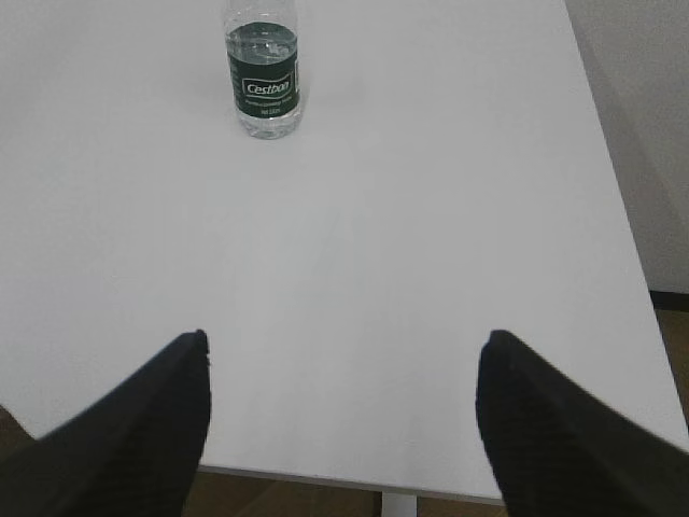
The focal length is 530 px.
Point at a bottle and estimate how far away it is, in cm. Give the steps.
Location: (262, 78)
Endpoints: (229, 71), (298, 67)
Span in the image = √((298 - 229)² + (71 - 67)²) = 69 px
True span ≈ 5.9 cm
Depth = focal length × true span / span in the image = 530 × 5.9 / 69 = 45.3 cm
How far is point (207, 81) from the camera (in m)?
0.562
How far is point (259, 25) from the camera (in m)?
0.421
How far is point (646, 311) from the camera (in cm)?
38.7
